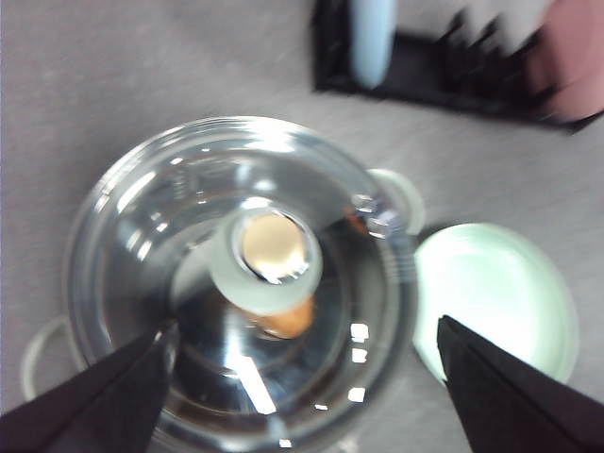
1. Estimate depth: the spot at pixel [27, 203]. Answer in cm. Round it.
41 cm
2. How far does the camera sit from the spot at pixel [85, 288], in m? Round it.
0.28 m
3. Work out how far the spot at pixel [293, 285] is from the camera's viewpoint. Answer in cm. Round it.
27 cm
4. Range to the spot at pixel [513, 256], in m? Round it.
0.53 m
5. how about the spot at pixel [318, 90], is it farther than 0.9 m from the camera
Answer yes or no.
no
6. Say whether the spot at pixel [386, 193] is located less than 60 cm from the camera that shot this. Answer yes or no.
yes
